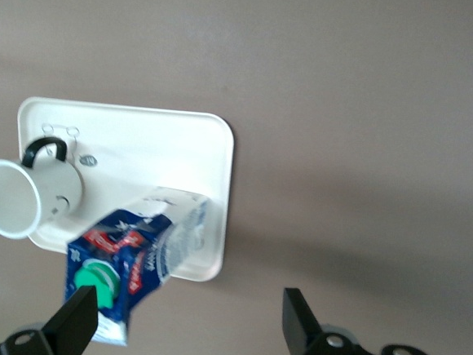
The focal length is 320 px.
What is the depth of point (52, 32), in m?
0.413
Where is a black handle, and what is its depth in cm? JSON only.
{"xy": [31, 150], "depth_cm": 37.0}
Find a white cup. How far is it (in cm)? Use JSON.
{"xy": [22, 195], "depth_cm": 42.8}
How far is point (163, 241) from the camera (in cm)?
29.5
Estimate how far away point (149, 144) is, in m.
0.410
